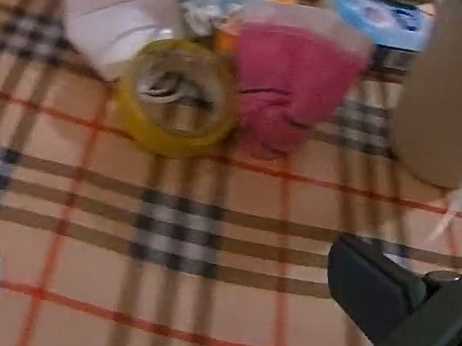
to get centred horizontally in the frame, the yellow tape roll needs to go right.
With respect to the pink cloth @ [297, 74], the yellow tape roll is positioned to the left in the frame.
